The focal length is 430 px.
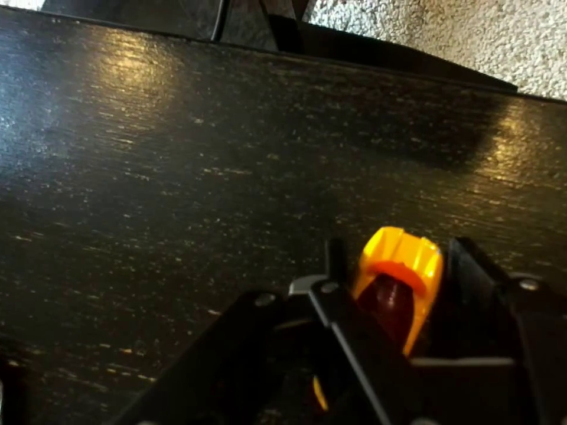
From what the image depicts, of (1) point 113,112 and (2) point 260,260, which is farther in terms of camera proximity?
(1) point 113,112

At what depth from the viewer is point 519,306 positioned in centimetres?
10.5

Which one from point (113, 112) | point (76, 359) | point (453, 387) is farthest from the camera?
point (113, 112)

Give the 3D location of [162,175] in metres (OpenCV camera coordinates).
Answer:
(-0.055, -0.017, 0.203)

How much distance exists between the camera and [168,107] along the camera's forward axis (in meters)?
0.210

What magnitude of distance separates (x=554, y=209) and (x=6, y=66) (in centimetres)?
26.6

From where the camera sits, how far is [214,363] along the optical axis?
9.6cm

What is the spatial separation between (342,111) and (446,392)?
13.5 cm

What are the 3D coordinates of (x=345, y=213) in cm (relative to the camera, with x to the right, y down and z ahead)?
(2.7, 0.1, 18.3)

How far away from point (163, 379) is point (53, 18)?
214 mm

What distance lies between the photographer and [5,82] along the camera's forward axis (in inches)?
9.05

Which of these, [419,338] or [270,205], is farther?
[270,205]

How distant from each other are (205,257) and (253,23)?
0.347 meters

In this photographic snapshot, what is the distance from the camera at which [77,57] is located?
22.5 cm

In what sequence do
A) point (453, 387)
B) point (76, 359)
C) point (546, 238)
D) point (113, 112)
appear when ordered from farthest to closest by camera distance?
1. point (113, 112)
2. point (76, 359)
3. point (546, 238)
4. point (453, 387)

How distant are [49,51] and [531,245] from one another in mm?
244

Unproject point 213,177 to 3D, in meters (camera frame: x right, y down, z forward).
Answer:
(-0.031, -0.016, 0.198)

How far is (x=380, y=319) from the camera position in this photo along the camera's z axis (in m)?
0.143

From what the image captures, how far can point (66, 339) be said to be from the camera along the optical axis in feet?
0.639

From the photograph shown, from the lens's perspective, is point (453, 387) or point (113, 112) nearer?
point (453, 387)

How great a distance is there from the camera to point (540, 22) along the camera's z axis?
600mm

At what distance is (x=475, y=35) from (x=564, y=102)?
1.705 feet

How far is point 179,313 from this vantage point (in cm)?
18.8
